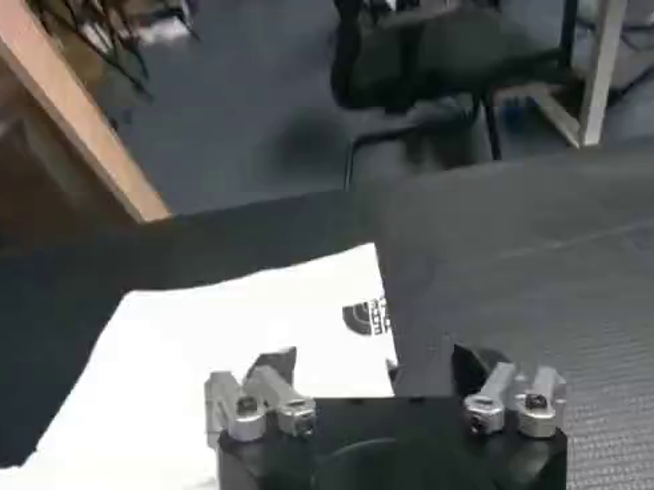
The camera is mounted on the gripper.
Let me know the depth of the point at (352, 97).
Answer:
134.1 cm or so.
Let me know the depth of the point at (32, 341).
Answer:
31.9 cm or so.
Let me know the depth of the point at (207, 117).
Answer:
261.8 cm or so.
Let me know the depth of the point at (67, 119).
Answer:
85.6 cm or so.
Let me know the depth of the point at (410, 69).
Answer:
118.5 cm or so.
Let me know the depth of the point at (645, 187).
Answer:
27.1 cm or so.
